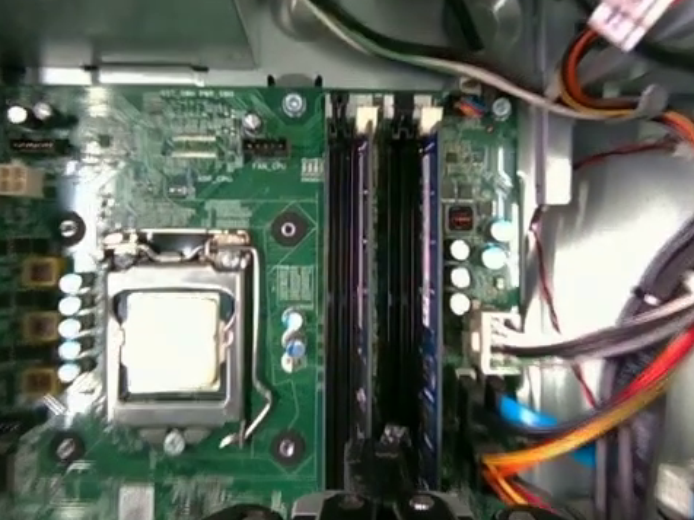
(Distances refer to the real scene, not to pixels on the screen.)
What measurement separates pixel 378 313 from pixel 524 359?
0.050 m

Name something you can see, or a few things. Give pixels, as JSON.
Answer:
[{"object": "cable mess", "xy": [633, 375]}]

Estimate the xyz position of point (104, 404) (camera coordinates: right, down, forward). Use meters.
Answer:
(-0.082, 0.049, 0.196)

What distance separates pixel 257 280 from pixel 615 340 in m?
0.112

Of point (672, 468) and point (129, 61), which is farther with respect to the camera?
point (129, 61)

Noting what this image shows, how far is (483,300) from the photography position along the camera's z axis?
201 millimetres

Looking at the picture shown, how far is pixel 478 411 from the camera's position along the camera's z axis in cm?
18.1

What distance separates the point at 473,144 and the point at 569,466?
123 millimetres

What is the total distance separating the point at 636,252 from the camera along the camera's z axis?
0.736 feet

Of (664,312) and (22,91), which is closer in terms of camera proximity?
(664,312)

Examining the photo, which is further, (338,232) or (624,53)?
(338,232)

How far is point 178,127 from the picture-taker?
0.197 metres

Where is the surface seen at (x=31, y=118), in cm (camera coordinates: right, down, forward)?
(-10.7, -4.8, 19.1)

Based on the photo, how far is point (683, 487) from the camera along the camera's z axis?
16.7 centimetres

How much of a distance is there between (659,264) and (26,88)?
20.9cm

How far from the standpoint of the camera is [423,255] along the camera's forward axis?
0.607 feet

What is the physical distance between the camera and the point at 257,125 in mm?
194

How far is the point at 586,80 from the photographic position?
0.177 m
